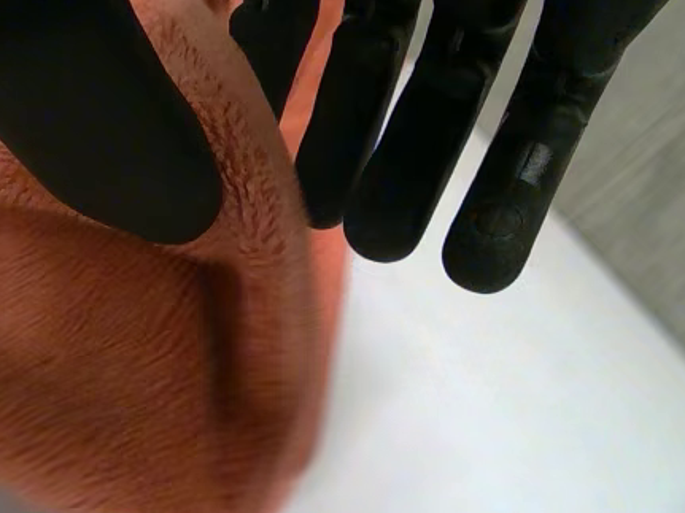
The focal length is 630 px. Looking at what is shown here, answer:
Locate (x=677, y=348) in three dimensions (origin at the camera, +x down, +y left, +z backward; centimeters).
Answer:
(8.8, -31.5, -61.1)

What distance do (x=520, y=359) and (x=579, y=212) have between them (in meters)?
0.331

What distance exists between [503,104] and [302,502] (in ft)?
1.894

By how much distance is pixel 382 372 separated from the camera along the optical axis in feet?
0.929

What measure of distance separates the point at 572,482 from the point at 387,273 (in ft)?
0.464

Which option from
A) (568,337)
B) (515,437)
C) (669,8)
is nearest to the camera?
(515,437)

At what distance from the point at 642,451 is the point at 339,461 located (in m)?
0.255

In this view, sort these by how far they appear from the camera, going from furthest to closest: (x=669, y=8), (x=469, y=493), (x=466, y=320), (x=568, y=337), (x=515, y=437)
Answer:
(x=669, y=8), (x=568, y=337), (x=466, y=320), (x=515, y=437), (x=469, y=493)

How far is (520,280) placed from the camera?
467 mm

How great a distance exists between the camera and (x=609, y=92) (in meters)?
0.635

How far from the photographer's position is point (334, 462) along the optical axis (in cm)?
22.7

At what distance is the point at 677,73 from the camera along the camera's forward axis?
601 millimetres

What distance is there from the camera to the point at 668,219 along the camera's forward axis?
0.613 metres

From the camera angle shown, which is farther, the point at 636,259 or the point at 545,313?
the point at 636,259

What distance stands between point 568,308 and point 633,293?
18.2 centimetres

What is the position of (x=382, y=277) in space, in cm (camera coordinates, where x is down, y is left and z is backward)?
(1.1, -2.1, -34.2)

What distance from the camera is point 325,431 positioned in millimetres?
235

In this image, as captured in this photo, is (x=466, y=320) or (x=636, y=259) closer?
(x=466, y=320)

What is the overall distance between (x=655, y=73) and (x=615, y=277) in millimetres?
195

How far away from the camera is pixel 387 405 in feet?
0.881

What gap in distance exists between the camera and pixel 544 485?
0.301 metres

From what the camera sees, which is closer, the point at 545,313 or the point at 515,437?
the point at 515,437

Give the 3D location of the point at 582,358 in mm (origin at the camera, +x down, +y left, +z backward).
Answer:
(70, -163, -439)
